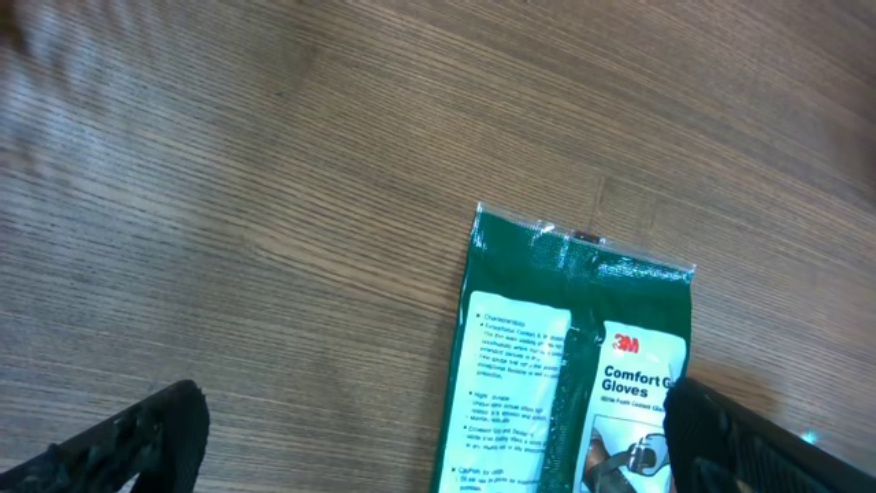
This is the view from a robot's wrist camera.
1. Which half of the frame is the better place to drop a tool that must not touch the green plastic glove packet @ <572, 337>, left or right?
left
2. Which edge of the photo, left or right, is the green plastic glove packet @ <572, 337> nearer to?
right
